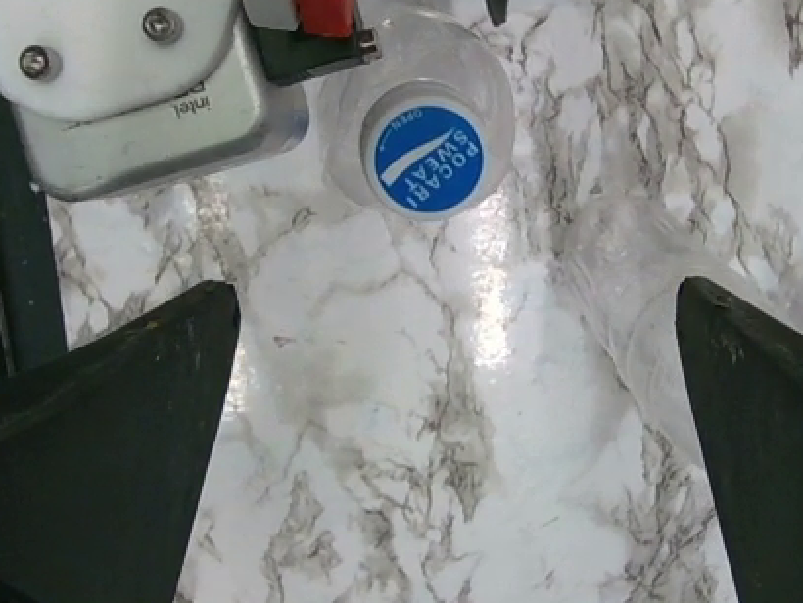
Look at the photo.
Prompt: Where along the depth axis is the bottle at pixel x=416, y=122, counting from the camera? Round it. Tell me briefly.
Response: Somewhere near 0.17 m.

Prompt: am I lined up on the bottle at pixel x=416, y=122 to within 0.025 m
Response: yep

